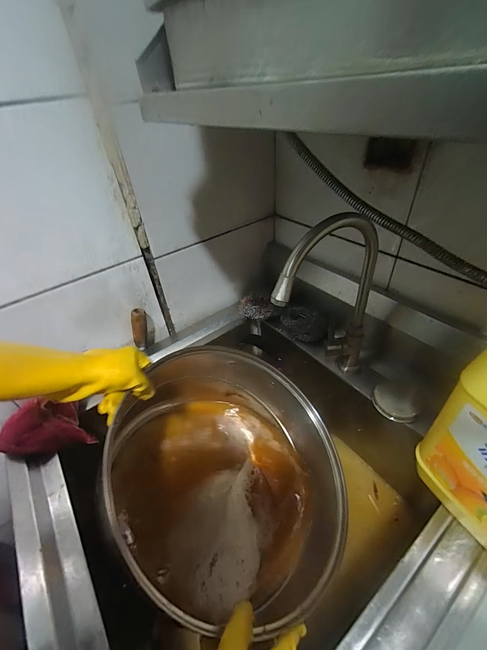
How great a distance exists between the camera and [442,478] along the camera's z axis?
1.235ft

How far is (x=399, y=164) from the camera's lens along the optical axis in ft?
1.515

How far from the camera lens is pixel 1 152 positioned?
391mm

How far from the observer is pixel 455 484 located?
0.360 m

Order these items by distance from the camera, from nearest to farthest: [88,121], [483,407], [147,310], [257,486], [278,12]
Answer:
[278,12] < [483,407] < [88,121] < [257,486] < [147,310]

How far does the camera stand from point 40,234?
0.463 meters

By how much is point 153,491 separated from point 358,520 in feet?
1.357

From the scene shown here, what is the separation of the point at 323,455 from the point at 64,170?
2.249 ft

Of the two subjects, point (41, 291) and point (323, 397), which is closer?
point (41, 291)

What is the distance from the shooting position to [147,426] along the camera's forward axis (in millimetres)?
612

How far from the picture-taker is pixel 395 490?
2.004 feet

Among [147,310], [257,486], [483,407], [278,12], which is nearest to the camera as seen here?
[278,12]

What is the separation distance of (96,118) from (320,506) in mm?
747

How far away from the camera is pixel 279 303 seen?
1.264ft

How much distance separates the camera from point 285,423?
0.660 meters

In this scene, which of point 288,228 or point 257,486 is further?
point 288,228

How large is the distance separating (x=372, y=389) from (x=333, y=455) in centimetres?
14.6

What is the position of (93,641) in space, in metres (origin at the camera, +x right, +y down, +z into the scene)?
(-0.172, 0.364, 0.336)

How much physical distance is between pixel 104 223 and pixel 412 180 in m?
0.517

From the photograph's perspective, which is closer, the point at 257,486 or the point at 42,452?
the point at 42,452

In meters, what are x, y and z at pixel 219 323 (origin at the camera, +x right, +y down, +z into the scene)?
(-0.060, -0.005, 0.738)

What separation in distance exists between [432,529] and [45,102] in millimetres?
766

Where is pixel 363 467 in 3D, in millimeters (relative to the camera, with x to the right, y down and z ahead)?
(268, 318, 652)
